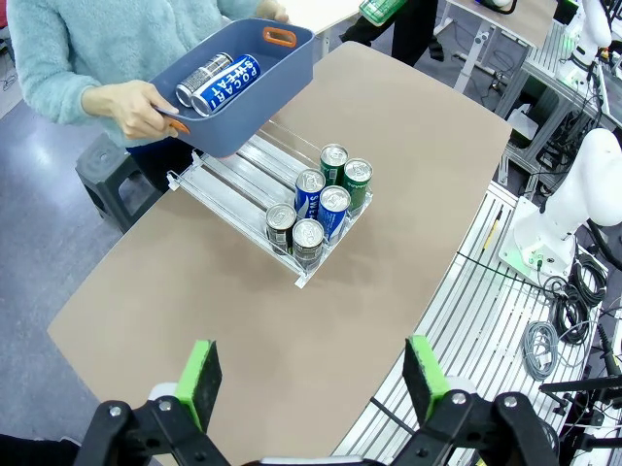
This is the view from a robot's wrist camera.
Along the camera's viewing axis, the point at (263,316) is 24.9 inches out.
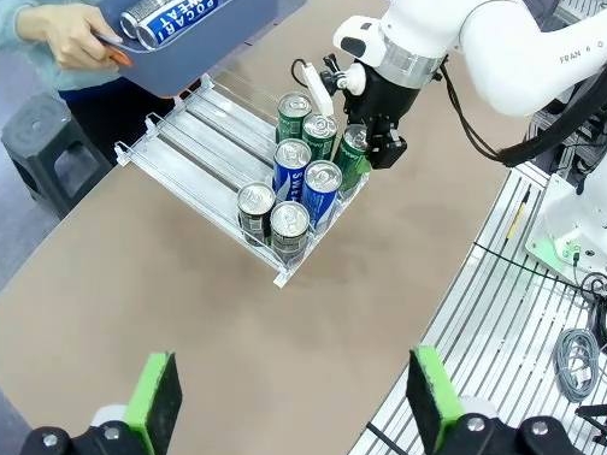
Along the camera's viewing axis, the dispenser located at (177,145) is 29.7 inches out.
